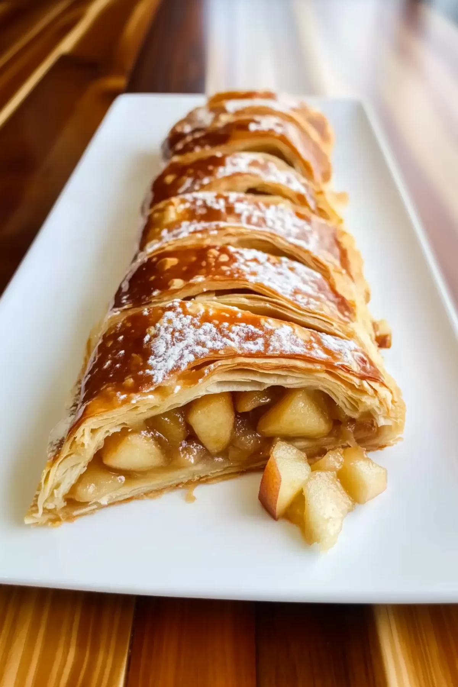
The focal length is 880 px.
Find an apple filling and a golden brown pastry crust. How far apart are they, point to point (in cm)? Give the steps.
Apple filling: at (207, 438), depth ≈ 27.0 cm
Golden brown pastry crust: at (229, 304), depth ≈ 27.7 cm
Difference across the image ≈ 4.2 cm
Depth difference = 27.7 - 27.0 = 0.7 cm
Total distance = √(difference across the image² + depth difference²) = √(4.2² + 0.7²) = 4.3 cm
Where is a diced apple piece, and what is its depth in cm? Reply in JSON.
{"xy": [324, 508], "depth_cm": 25.0}
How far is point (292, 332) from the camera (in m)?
0.267
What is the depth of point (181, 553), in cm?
24.8
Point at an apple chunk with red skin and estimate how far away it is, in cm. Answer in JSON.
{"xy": [283, 478], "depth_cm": 25.7}
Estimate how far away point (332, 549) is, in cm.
24.6
